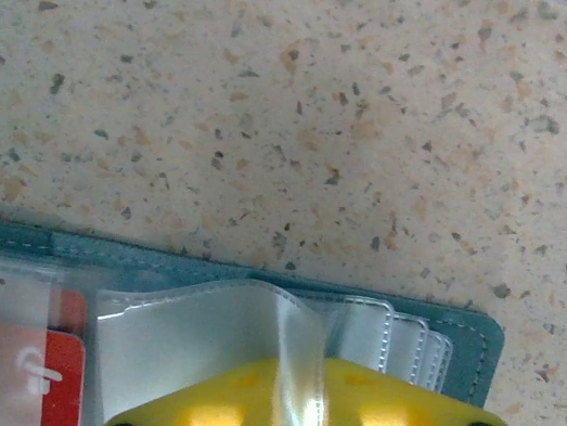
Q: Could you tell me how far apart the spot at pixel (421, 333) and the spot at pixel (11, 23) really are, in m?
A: Roughly 0.106 metres
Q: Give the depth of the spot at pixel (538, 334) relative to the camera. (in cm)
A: Roughly 9.5 centimetres
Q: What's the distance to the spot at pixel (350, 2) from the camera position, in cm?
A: Roughly 8.2 centimetres
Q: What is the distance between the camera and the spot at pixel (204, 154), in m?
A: Roughly 0.089 metres
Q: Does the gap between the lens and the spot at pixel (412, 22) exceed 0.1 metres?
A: No
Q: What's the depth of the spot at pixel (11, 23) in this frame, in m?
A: Roughly 0.084 metres
